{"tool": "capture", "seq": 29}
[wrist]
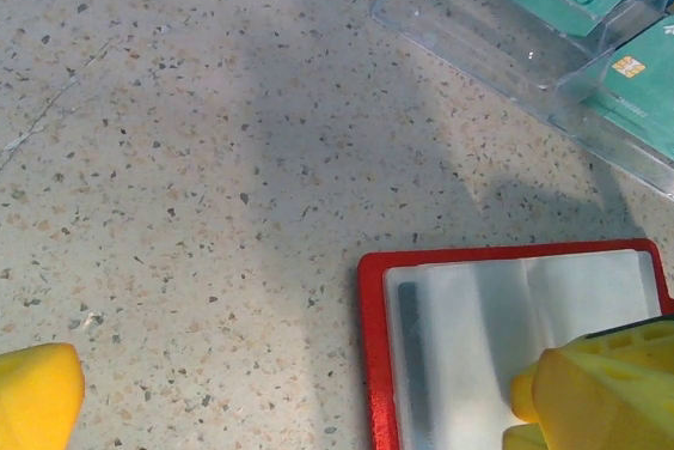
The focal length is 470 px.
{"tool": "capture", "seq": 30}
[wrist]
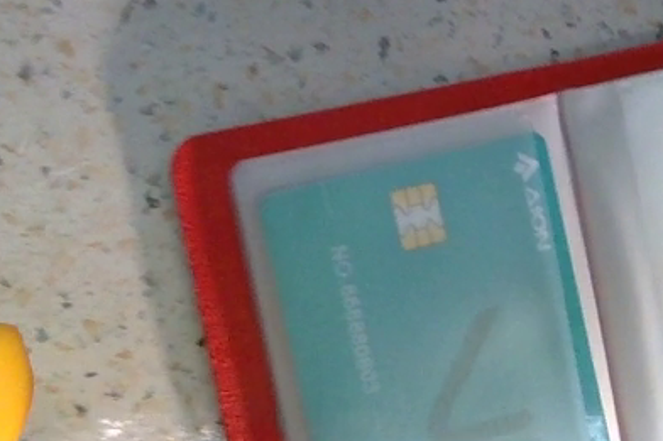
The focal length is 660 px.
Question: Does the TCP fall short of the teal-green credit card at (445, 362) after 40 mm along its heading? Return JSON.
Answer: {"estimate": false}

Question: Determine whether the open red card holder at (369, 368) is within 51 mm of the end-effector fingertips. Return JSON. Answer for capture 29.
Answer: {"estimate": false}

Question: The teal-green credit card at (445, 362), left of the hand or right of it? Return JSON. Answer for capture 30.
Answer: {"estimate": "right"}

